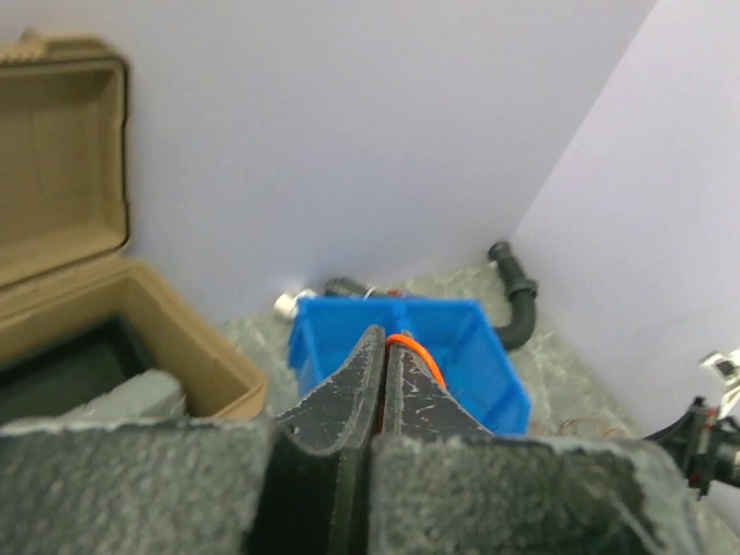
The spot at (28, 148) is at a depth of 46.5 cm.
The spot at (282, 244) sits 74.8 cm from the camera.
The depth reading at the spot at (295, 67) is 55.9 cm.
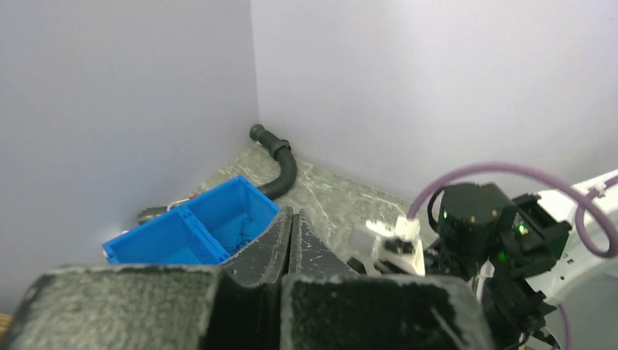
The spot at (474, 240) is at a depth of 31.8 cm.
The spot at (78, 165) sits 57.2 cm from the camera.
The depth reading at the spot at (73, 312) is 3.1 cm.
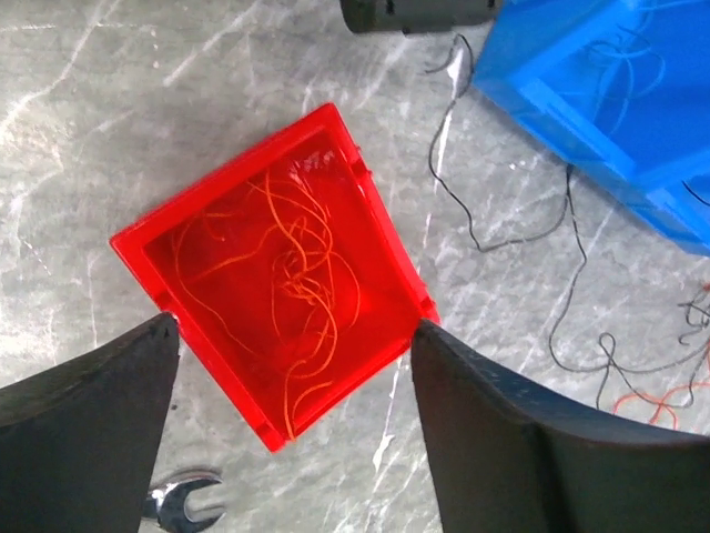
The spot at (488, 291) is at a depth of 40.6 cm.
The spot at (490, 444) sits 8.4 cm from the camera.
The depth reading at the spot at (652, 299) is 51.2 cm.
